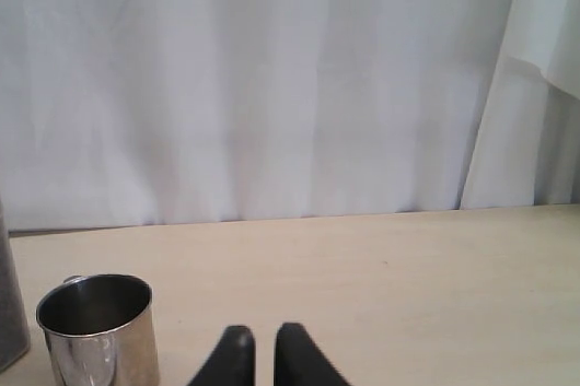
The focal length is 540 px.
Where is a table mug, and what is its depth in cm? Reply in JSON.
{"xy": [95, 319], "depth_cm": 44.2}
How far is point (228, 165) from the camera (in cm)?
69.3
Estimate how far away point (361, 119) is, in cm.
67.7
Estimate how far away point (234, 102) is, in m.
0.655
